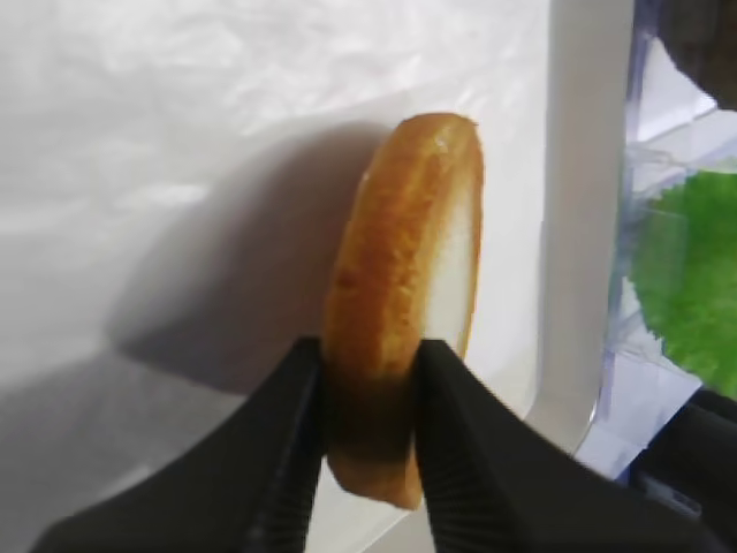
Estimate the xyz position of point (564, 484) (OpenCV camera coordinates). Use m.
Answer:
(0.023, 0.027, 0.066)

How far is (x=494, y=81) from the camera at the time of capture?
0.604 ft

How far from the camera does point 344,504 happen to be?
0.20 metres

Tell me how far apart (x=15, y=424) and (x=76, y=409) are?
0.038 feet

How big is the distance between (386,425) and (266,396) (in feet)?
0.08

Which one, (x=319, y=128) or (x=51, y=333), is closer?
(x=51, y=333)

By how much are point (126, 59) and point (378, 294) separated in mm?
69

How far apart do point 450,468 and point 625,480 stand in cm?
45.1

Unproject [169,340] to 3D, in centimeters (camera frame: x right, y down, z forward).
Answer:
(-4.8, 2.2, 13.6)

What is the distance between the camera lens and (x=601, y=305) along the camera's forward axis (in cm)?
23.1

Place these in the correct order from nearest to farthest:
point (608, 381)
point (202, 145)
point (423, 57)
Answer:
1. point (202, 145)
2. point (423, 57)
3. point (608, 381)

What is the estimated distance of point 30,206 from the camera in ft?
0.36

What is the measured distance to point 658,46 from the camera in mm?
250

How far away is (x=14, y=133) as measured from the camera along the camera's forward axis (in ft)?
0.34

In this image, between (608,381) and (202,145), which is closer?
(202,145)

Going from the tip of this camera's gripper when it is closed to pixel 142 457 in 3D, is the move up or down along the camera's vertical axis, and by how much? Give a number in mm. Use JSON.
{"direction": "down", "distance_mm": 23}

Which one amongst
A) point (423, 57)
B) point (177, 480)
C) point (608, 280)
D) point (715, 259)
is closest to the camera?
point (177, 480)

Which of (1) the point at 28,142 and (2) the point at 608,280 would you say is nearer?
(1) the point at 28,142

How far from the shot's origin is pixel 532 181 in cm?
21.5

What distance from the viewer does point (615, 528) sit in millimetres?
55

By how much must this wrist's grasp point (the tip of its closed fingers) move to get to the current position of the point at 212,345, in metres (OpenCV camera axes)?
(-0.041, -0.004, 0.022)

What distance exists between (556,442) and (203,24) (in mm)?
223

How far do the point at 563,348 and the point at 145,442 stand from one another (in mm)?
177

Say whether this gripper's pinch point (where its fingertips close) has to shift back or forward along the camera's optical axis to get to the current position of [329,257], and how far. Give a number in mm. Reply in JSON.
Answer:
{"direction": "forward", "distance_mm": 39}

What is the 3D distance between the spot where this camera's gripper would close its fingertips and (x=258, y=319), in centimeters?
4.4

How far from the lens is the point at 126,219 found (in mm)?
121

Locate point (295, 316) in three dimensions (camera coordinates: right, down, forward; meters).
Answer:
(-0.021, 0.019, 0.158)
